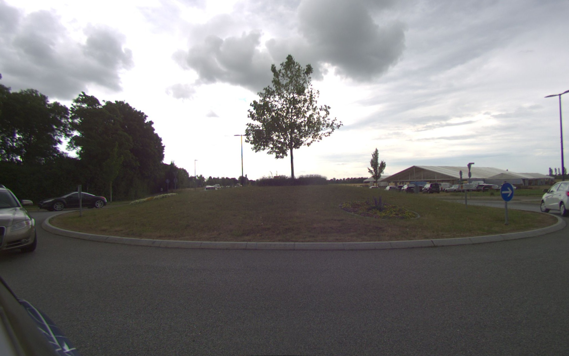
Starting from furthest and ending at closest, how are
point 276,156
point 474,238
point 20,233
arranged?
1. point 276,156
2. point 474,238
3. point 20,233

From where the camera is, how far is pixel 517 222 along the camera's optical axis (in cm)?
984

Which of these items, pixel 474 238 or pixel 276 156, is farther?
pixel 276 156

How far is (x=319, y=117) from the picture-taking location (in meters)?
18.0

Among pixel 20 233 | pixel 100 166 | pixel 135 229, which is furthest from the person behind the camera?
pixel 100 166

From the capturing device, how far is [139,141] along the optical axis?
147ft

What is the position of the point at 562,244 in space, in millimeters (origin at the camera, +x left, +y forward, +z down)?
(-6249, 6542, 1450)

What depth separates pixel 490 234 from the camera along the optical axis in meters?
7.58

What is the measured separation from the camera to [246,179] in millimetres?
37859

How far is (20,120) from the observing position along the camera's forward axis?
31732mm

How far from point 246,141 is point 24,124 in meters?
29.6

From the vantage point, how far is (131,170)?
152 ft

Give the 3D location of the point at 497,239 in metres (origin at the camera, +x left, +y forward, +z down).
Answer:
(-5.01, 6.81, 1.40)

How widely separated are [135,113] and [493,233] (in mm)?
46348

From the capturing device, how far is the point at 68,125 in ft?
137

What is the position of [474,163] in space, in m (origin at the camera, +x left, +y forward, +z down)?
(-19.67, 29.92, -1.29)

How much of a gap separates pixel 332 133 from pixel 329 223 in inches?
391

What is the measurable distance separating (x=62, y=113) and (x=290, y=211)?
38.1 m

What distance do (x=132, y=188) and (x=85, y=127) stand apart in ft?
37.9

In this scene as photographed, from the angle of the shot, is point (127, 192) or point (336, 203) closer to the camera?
point (336, 203)

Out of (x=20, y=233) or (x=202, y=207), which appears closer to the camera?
(x=20, y=233)

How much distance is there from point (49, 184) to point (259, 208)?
3087 centimetres

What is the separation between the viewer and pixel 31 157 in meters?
35.4
